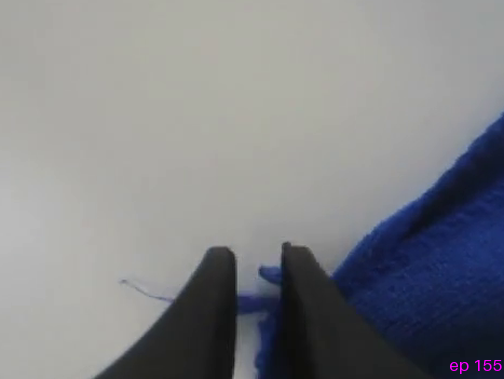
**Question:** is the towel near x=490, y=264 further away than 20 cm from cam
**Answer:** No.

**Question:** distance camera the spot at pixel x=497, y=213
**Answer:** 11.6 cm.

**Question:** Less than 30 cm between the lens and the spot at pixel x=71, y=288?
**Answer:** Yes.

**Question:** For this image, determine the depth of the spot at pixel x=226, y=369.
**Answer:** 10.3 cm.

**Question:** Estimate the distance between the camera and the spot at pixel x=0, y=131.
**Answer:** 16.8 cm.

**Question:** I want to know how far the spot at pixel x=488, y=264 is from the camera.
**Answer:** 11.2 cm.

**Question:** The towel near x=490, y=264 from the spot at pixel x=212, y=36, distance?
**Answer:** 9.4 cm.

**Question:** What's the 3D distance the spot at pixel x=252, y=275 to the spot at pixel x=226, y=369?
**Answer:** 4.5 cm.

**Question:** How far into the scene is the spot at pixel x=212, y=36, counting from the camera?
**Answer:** 15.2 cm.

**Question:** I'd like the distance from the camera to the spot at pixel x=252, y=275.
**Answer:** 14.6 cm.

